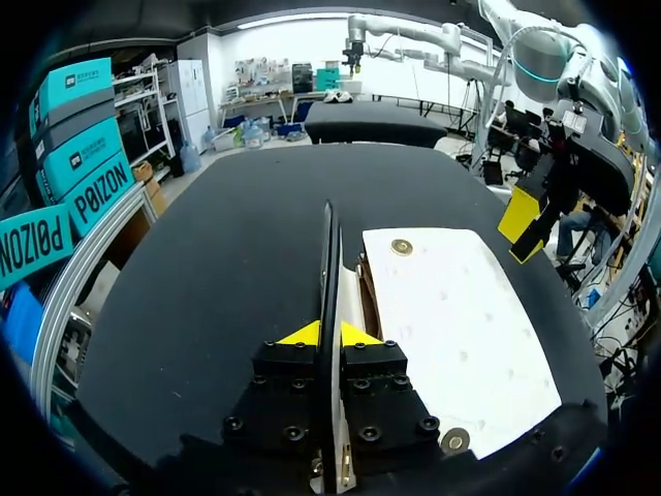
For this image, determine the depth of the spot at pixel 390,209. Estimated at 332 millimeters.
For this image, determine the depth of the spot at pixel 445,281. Estimated at 154 millimeters.
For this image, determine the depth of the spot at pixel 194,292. Estimated at 218 millimeters.
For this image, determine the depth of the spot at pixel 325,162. Estimated at 484 millimeters.
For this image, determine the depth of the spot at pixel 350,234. Estimated at 288 millimeters.
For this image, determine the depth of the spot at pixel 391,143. Estimated at 917 millimeters.
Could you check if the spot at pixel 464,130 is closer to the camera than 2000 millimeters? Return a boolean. false
